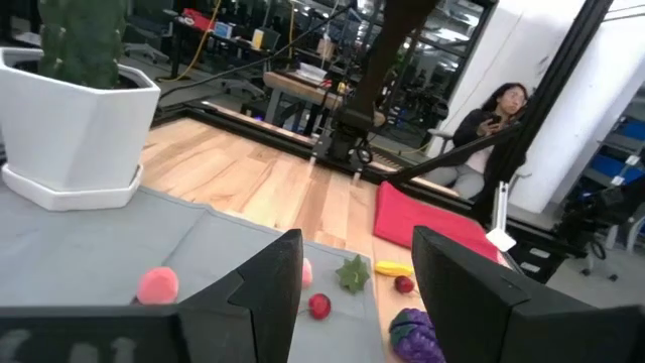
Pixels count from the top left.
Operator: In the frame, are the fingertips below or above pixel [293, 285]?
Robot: The fingertips appear above pixel [293, 285] in the frame.
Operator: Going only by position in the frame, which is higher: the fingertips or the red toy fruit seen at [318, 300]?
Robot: In the frame, the fingertips appear higher than the red toy fruit seen at [318, 300].
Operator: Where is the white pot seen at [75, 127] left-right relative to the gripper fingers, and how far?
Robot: 24.7 centimetres left, more or less.
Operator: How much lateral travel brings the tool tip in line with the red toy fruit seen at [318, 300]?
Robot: Probably 1.8 centimetres left.
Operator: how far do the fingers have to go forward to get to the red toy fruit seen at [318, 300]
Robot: 17.2 centimetres from the fingertips.
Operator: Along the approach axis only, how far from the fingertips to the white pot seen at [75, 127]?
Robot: Still 20.7 centimetres.
